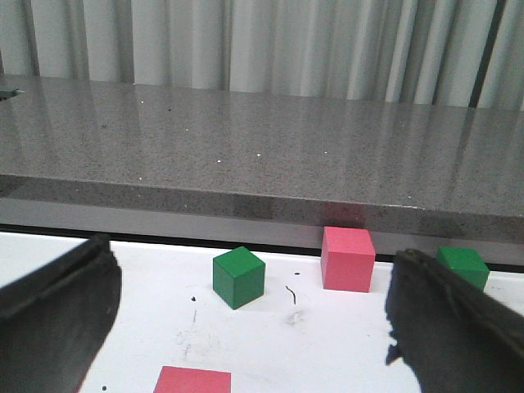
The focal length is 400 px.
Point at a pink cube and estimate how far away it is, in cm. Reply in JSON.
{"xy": [348, 250], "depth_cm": 50.7}
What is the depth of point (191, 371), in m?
0.335
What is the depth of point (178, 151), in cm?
69.0
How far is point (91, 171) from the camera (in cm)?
60.0
